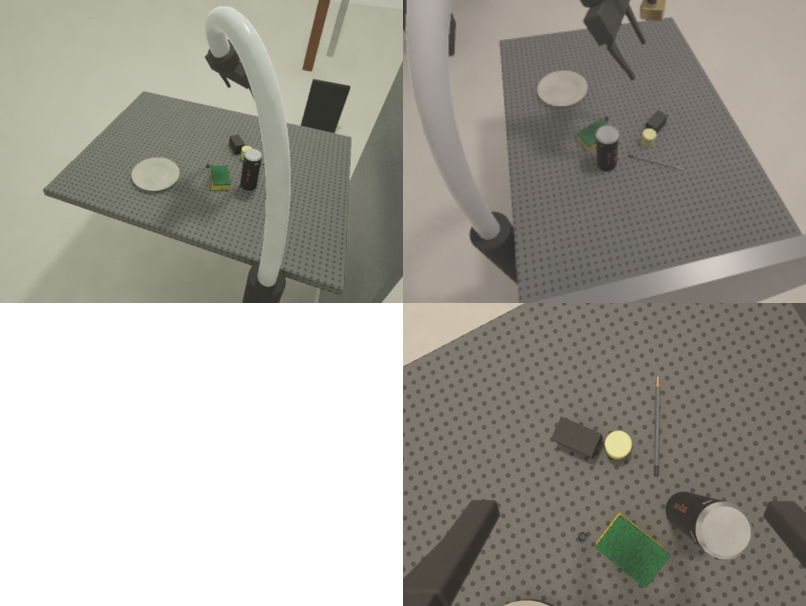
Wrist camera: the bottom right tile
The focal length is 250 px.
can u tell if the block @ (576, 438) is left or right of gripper left
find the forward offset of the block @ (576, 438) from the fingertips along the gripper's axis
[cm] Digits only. 22.8
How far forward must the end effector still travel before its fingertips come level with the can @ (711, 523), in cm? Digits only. 9.8
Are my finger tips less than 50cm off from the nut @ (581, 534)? Yes.
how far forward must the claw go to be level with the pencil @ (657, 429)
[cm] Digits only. 26.5
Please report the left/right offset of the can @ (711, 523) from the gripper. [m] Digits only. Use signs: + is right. 0.088
